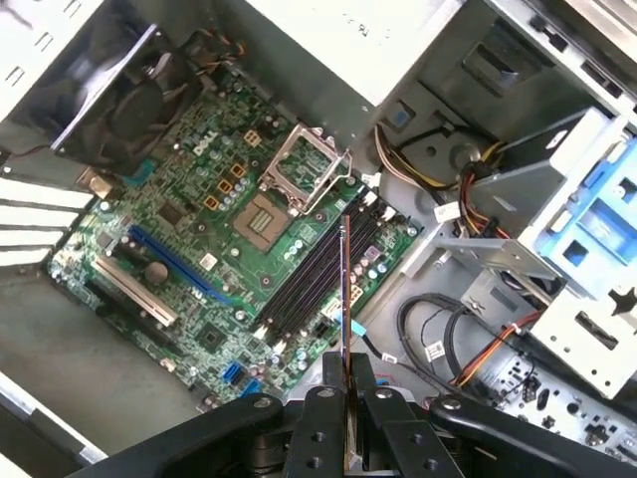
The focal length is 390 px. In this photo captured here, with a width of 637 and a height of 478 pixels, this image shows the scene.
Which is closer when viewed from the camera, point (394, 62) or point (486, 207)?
point (394, 62)

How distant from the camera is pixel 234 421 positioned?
3.81 inches

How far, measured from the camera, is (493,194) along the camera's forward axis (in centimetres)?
30.4

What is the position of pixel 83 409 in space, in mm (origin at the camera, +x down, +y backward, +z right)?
(108, -253, -154)

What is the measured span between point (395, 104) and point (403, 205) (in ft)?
0.309

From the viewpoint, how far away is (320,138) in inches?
12.95

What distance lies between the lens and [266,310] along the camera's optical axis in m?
0.349

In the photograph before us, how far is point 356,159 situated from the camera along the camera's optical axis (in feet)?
1.198

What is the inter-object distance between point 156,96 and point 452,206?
0.241 meters

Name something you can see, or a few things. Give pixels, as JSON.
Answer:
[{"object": "ram", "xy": [345, 289]}]

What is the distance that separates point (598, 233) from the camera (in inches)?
8.29

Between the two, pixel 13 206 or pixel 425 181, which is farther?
pixel 425 181

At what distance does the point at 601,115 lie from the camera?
0.215m

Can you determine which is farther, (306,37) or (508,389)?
(508,389)

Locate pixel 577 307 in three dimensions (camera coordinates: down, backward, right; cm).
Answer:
(3.5, -21.5, 14.3)

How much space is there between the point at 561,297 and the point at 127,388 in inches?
12.04

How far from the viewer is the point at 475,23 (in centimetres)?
23.2

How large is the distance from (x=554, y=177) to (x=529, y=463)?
18.5 centimetres
